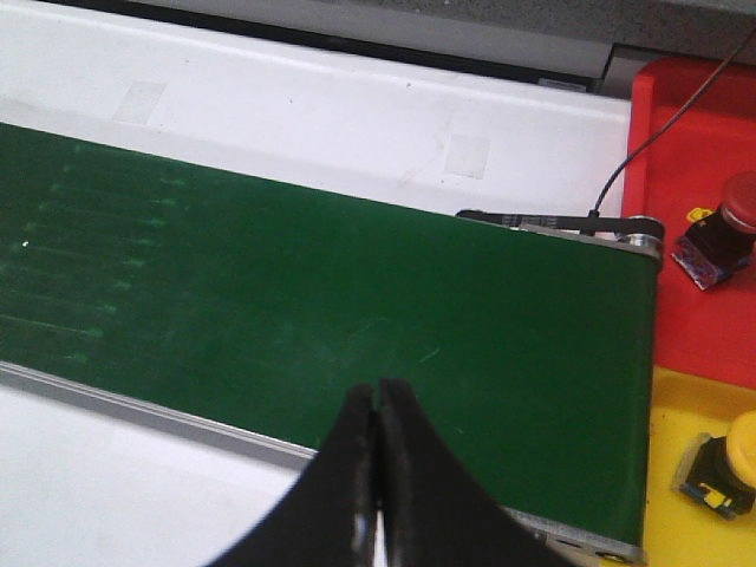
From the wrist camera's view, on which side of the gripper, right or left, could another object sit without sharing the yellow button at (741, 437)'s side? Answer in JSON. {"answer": "left"}
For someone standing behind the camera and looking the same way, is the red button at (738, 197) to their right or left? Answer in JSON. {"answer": "right"}
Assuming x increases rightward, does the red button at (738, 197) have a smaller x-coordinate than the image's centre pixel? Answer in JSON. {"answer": "no"}
